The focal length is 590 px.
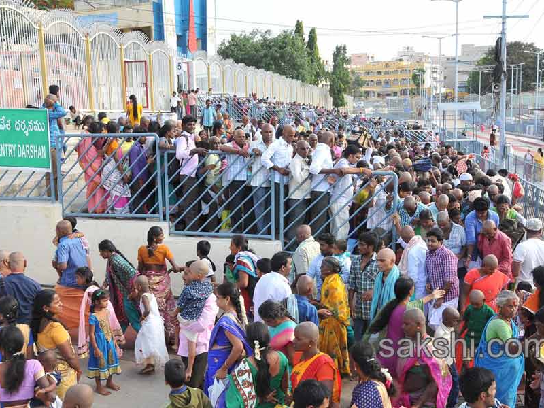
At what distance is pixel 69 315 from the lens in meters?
6.46

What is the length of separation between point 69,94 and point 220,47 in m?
39.7

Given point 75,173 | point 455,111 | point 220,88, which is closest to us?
point 75,173

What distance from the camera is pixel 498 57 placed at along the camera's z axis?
19095 mm

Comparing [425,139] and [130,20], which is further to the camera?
[130,20]

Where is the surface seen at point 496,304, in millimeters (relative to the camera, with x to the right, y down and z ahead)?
(1882, 848, 4941)

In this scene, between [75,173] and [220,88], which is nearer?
[75,173]

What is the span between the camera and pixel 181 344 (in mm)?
5357

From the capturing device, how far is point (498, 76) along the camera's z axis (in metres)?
19.1

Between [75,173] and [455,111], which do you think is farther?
[455,111]

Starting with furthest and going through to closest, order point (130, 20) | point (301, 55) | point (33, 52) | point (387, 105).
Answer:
point (387, 105)
point (301, 55)
point (130, 20)
point (33, 52)

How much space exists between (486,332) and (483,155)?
19006mm

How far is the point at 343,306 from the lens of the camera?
524 cm

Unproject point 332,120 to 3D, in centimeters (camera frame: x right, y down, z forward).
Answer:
(303, -422, 2968)

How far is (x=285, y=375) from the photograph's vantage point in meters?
4.00

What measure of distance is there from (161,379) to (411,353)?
104 inches

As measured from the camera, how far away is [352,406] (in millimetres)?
3622

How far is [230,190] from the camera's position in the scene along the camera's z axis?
7739 mm

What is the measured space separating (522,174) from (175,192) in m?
13.7

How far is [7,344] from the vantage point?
3839 millimetres

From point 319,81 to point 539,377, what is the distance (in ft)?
227

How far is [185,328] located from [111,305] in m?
0.75

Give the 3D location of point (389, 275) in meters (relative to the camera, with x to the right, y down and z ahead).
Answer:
(1.06, 0.64, 5.28)
